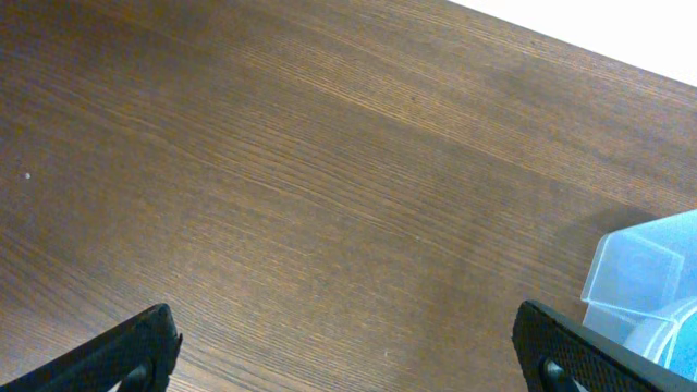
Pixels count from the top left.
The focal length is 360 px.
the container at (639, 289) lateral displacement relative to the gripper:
Right by 25.4cm
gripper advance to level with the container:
16.9cm
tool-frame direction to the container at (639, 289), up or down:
Down
